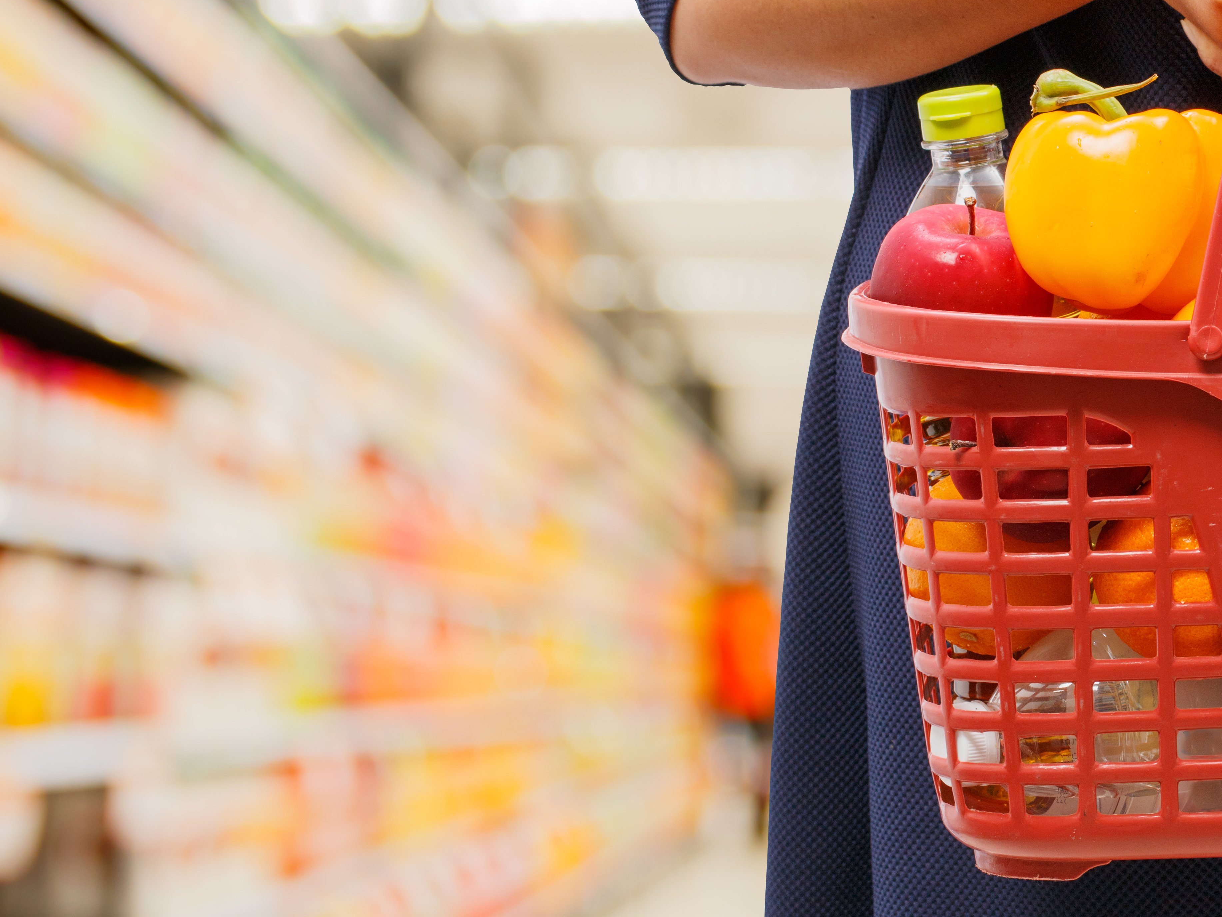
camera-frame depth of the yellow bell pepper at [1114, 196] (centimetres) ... 77.0
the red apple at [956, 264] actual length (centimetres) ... 7.5
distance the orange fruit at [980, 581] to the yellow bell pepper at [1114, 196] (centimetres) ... 16.8
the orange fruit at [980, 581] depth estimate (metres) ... 0.801
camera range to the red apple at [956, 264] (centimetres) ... 80.8
